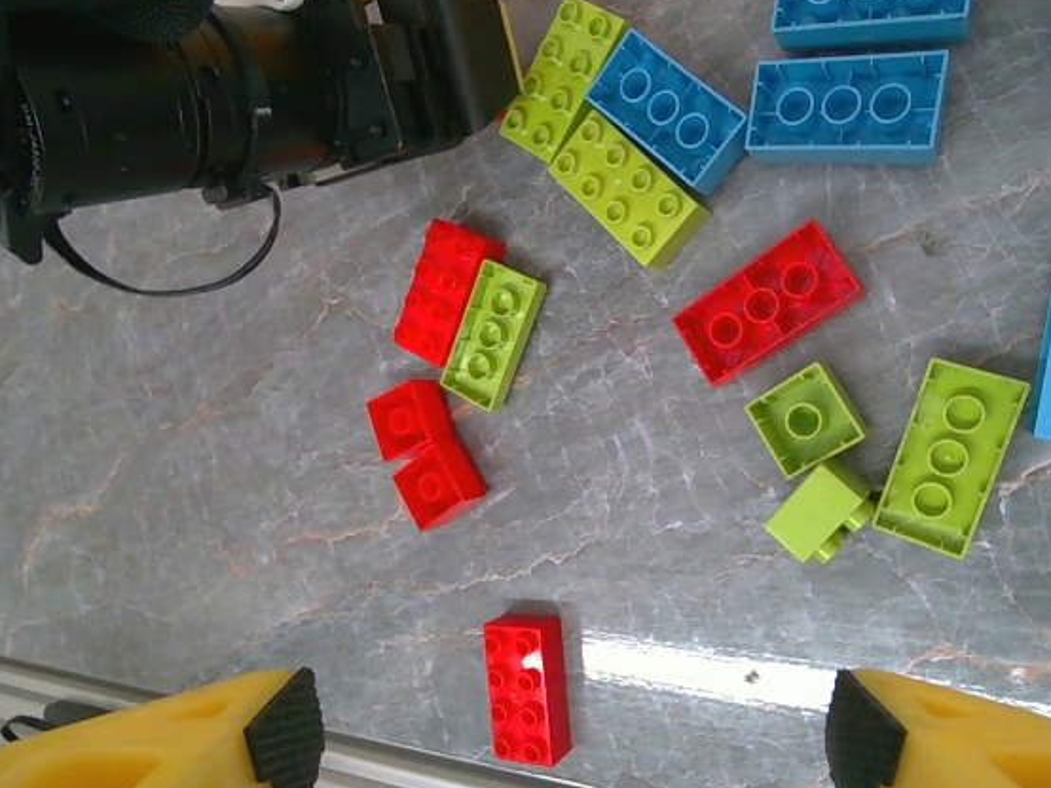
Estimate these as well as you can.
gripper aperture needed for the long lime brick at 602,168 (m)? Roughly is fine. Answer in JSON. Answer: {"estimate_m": 0.03}
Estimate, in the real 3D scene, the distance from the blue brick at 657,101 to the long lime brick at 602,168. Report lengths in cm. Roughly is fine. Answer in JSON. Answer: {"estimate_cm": 3}
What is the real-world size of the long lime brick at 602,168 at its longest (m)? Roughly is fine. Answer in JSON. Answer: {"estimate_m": 0.07}
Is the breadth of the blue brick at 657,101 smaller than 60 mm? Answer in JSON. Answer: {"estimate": true}
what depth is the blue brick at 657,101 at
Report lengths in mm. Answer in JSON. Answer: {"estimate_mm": 291}
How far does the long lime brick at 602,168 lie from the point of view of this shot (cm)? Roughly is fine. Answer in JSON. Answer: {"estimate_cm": 31}
